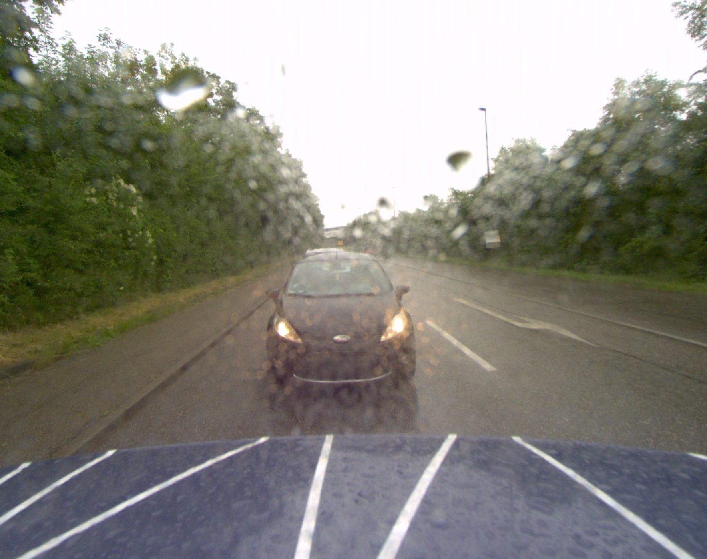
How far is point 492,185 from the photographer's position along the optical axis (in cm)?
2550

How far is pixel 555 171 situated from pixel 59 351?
21282mm

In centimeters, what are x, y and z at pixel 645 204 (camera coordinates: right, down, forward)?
(1112, -292, 1458)

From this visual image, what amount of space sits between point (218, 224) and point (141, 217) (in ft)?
27.6

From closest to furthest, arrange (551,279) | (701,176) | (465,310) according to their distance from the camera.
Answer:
(465,310)
(701,176)
(551,279)

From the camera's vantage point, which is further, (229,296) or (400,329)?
(229,296)

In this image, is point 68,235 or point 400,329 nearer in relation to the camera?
point 400,329

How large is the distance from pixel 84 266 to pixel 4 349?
8.37 ft

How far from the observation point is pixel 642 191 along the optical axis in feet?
46.6

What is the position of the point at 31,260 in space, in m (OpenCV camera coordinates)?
(-6.04, -0.35, 6.40)

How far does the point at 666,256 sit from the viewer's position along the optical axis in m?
14.0

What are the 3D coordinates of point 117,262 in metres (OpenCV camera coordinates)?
(-5.88, -0.43, 8.61)

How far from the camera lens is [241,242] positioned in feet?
64.5

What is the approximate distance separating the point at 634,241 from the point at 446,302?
948 centimetres

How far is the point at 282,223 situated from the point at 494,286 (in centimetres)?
2811

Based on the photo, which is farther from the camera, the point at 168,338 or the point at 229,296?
the point at 229,296

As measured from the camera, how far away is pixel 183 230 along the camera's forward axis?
12.7 m

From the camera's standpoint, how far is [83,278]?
24.4 feet

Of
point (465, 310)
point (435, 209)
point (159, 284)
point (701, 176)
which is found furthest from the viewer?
point (435, 209)

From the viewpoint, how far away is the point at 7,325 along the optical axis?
5.71 metres

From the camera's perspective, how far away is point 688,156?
13197mm

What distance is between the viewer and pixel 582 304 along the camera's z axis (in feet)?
31.5

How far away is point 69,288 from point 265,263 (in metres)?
21.5
